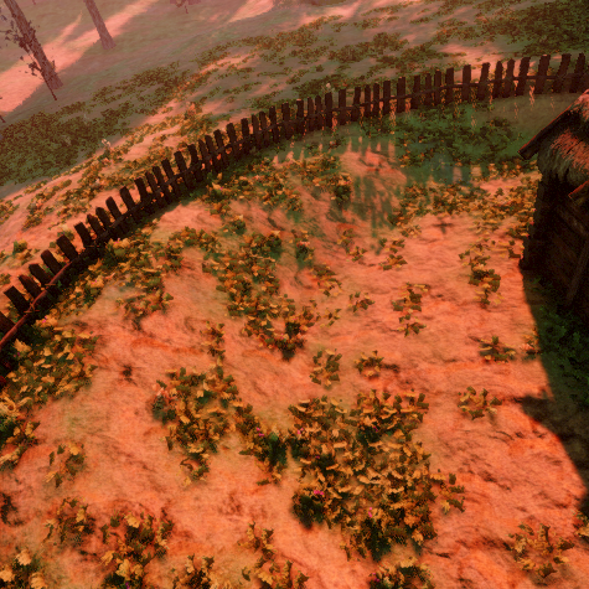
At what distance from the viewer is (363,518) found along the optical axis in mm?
7163

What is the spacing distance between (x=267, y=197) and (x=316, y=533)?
10.4m

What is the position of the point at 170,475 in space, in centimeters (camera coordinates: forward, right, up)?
(690, -226, -331)

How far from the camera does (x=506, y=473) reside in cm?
748

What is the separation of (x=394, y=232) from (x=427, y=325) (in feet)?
14.2

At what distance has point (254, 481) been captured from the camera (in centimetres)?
754

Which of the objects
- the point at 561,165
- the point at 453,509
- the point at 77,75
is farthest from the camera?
the point at 77,75

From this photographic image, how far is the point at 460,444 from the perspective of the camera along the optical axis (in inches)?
316

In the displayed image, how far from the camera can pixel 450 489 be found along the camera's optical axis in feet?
24.5

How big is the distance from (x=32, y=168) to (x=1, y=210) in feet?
26.6

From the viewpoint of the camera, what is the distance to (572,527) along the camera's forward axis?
6655 millimetres

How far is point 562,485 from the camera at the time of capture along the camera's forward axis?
7.15 meters

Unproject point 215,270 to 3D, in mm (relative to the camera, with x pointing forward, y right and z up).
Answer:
(11352, -2304, 641)

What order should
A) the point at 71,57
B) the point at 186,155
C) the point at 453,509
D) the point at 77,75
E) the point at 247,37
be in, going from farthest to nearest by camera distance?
1. the point at 71,57
2. the point at 77,75
3. the point at 247,37
4. the point at 186,155
5. the point at 453,509

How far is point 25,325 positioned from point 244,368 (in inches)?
206

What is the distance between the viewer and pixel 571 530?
6636 millimetres

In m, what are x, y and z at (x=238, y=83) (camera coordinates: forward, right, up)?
(26.06, -3.63, 13.32)

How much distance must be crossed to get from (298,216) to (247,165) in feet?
9.45

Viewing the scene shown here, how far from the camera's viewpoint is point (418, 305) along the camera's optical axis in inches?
435

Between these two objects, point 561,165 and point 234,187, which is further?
point 234,187

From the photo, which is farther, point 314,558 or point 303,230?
point 303,230

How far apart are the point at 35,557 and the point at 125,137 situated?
2291 centimetres

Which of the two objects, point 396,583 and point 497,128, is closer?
point 396,583
